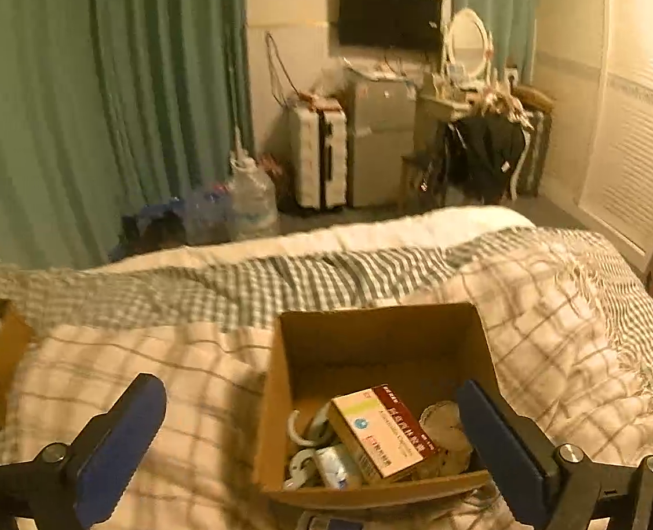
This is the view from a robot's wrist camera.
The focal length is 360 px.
> Which is nearer to the camera, would you say: point 252,466 or point 286,305?
Point 252,466, I think.
> I'd like the distance from the camera to point 351,192. I need it in centimetres.
I'd estimate 214.3cm.
> How far is point 510,440 from me, looking through this camera? I need it in centimetres.
Estimated at 7.4cm.
> i need the depth for point 69,294
I need it in centimetres.
It's about 52.3cm away.
> From where this photo was taken, how far away is point 445,403? I need it in centimetres.
35.7cm.
> please estimate depth for point 47,64
I need it in centimetres.
97.9cm or so.
